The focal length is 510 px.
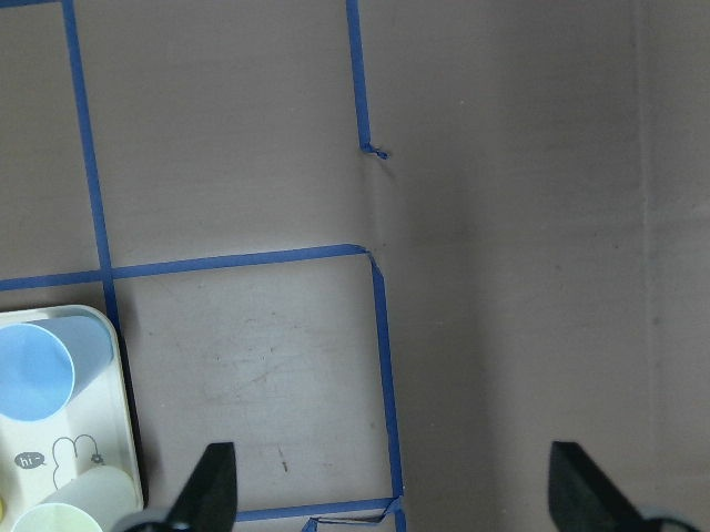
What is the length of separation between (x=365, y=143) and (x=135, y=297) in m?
0.246

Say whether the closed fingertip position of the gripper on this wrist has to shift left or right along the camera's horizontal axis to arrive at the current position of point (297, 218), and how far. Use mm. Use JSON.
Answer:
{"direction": "left", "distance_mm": 65}

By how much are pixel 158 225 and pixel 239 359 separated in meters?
0.139

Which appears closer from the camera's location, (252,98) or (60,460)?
(252,98)

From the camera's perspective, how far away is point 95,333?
0.436 m

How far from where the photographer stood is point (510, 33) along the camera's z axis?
436mm

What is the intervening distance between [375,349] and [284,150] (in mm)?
194

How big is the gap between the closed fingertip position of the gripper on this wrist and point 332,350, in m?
0.307

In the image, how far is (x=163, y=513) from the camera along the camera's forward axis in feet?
1.572

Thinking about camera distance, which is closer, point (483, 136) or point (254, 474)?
point (483, 136)

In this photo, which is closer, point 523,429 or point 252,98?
point 252,98

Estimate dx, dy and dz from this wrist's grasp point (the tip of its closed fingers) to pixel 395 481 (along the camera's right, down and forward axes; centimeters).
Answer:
(2.3, 14.1, 31.7)

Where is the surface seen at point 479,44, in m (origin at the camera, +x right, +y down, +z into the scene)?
(0.104, -0.190, 0.437)

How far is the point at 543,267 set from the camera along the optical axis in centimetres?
45.7

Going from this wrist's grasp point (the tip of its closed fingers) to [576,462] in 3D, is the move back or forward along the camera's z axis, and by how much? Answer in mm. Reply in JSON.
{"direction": "back", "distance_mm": 29}

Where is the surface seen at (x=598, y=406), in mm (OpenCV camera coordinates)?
(220, 126, 470)

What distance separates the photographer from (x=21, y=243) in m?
0.456

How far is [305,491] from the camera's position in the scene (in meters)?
0.479

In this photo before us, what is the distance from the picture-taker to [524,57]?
43.8 centimetres

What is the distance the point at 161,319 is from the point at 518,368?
326mm

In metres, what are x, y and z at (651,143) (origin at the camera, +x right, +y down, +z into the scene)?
(0.255, -0.109, 0.446)

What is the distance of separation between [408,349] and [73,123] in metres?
0.354

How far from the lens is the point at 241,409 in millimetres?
471

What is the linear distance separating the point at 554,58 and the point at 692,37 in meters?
0.120

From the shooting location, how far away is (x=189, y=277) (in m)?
0.459
